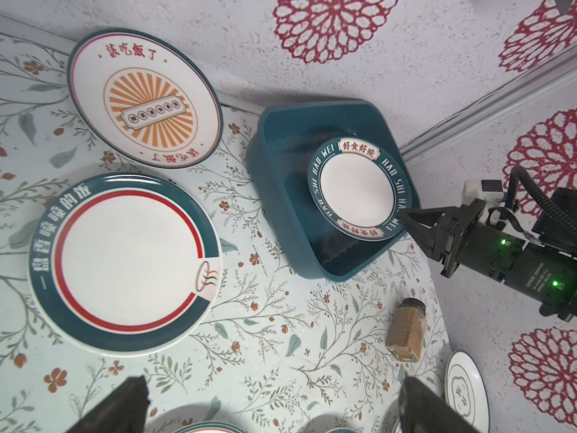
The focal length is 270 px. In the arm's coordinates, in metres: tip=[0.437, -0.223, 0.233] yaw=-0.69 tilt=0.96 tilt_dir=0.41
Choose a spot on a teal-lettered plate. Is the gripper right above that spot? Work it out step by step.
Teal-lettered plate: at (125, 262)
Where the gripper would land: (144, 361)
Error right in the picture ≈ -0.033 m
Error up in the picture ≈ 0.092 m
Picture right, in the arm's axes = (cos(yaw), sin(yaw)) = (cos(-0.69), sin(-0.69)) = (0.771, -0.637)
Picture up, in the arm's axes = (-sin(yaw), cos(yaw)) = (0.637, 0.771)
Move = error right * picture right + error up * picture up = -0.033 * (0.771, -0.637) + 0.092 * (0.637, 0.771) = (0.033, 0.092) m
Goal = tip + move = (0.437, -0.223) + (0.033, 0.092) = (0.470, -0.131) m
Length of the move = sqrt(0.033^2 + 0.092^2) = 0.098 m
Lined up (within 0.02 m)? 0.098 >= 0.02, so no
